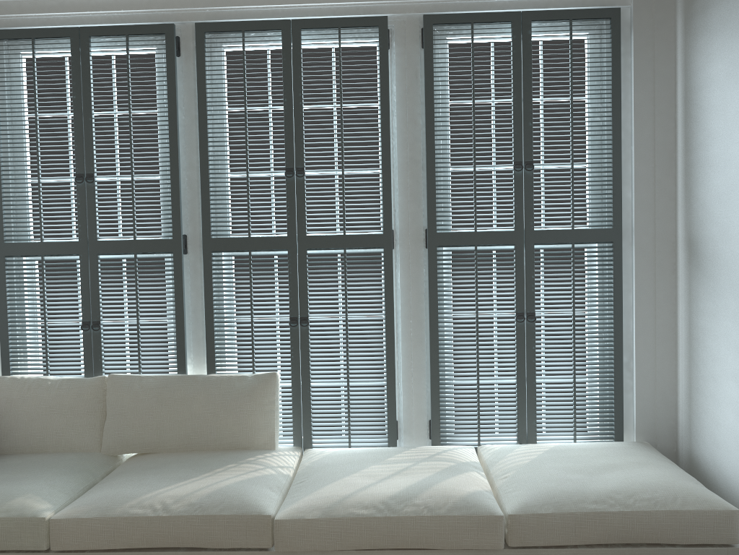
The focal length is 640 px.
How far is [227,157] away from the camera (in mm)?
2956

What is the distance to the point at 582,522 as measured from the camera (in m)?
2.14

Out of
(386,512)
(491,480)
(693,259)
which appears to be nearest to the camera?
(386,512)

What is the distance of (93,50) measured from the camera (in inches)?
114

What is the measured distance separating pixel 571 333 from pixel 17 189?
2.64 meters

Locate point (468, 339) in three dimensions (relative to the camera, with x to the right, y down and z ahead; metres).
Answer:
(0.45, 0.28, 2.89)

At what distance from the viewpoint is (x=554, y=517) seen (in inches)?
84.5

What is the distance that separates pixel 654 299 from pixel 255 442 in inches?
74.2

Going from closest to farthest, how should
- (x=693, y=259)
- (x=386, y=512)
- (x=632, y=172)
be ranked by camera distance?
(x=386, y=512)
(x=693, y=259)
(x=632, y=172)

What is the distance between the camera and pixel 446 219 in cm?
293

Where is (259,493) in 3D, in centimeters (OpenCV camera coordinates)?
(-40, 78, 232)

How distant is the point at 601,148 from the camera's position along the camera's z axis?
2.84 m

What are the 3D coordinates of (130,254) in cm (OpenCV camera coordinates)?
(-109, -10, 291)

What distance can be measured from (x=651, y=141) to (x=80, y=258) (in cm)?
262

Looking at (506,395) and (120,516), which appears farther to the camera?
(506,395)

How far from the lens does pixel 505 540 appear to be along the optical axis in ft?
7.31

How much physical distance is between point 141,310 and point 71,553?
108cm

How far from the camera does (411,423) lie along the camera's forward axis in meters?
2.97

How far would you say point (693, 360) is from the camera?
8.86 ft

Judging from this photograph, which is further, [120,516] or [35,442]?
[35,442]

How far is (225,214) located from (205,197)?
4.9 inches

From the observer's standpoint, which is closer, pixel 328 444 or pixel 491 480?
pixel 491 480

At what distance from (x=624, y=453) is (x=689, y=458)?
0.38 m
